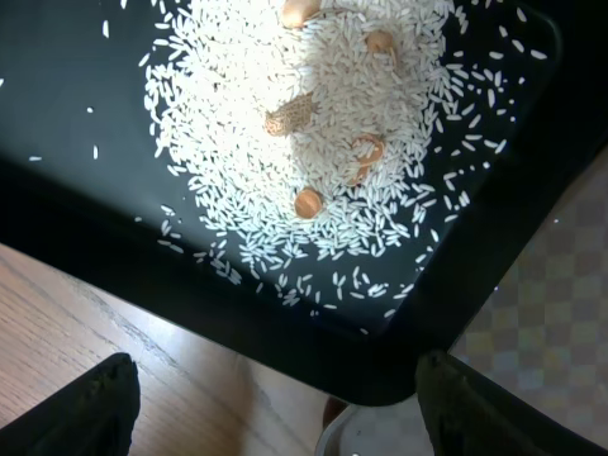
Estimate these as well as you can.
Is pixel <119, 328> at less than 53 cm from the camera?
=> yes
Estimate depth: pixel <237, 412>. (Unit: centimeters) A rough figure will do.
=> 24
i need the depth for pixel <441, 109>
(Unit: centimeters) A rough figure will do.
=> 18
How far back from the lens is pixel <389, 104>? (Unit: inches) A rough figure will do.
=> 7
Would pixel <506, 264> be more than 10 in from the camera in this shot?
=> no
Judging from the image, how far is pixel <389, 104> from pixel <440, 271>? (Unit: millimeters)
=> 80
